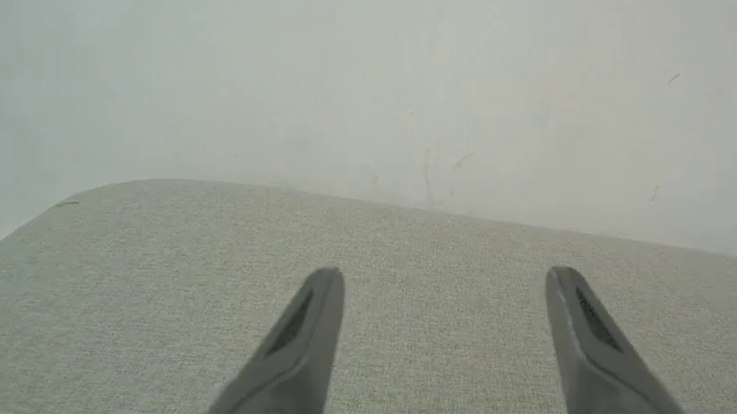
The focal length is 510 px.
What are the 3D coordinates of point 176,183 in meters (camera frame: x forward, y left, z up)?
(0.481, 0.162, 0.020)

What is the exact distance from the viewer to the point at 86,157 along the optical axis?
641 mm

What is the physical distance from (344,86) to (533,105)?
197 mm

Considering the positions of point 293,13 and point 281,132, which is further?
point 281,132

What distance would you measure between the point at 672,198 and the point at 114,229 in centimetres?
54.2

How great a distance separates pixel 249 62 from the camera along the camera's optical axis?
1.818 ft

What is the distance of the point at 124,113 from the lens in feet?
1.987

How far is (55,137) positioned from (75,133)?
2.5cm

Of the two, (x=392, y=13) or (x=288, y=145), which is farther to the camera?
(x=288, y=145)

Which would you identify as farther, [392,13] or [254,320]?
[392,13]

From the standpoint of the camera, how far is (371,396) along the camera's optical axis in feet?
0.811

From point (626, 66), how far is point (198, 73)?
1.436 ft

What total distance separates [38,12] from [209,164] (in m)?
0.215

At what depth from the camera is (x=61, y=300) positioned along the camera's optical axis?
31.8 cm

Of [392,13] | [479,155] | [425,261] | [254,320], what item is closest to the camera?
[254,320]

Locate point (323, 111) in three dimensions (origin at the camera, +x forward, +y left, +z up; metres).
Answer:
(0.567, 0.046, 0.101)

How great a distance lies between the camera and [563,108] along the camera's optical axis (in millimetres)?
520

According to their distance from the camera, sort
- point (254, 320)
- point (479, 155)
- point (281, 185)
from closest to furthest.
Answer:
1. point (254, 320)
2. point (479, 155)
3. point (281, 185)

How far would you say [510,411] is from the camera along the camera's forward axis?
237 mm

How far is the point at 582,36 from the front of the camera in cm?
48.2

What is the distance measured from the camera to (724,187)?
0.529m

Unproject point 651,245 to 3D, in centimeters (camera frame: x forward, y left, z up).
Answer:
(41.0, -24.1, -3.3)

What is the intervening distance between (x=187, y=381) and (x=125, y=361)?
36mm
